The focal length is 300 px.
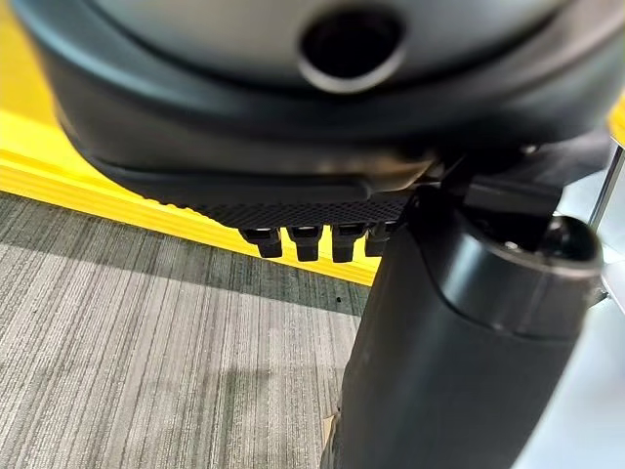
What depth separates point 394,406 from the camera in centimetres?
7.0

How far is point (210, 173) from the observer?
6.3cm

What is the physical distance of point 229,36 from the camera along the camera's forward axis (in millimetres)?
42

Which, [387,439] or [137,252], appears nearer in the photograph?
[387,439]

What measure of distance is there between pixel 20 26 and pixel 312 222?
0.230 ft

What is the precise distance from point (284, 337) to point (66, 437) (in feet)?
1.102

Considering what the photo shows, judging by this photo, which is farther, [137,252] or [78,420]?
[137,252]

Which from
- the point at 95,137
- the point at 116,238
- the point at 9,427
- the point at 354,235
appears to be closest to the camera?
the point at 95,137

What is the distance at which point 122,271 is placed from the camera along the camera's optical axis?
1.704ft

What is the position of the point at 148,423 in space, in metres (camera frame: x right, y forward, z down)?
(-0.253, 0.421, 0.253)

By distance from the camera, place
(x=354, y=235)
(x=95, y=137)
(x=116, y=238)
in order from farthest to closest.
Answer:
(x=116, y=238), (x=354, y=235), (x=95, y=137)

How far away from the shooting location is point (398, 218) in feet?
0.264

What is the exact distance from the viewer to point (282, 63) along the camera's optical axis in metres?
0.045

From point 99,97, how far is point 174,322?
53.9cm

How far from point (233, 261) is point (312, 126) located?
2.011 feet

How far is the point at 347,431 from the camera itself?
0.085 m

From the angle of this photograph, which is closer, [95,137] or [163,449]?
[95,137]

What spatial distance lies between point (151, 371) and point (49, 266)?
24.1 centimetres

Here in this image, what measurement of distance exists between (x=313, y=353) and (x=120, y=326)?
0.340 m

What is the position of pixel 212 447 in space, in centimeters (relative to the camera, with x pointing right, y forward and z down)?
(-16.8, 43.7, 29.8)

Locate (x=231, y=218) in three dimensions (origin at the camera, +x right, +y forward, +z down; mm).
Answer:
(-29, 90, -8)

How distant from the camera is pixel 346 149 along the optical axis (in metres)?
0.056

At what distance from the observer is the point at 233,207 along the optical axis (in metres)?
0.085
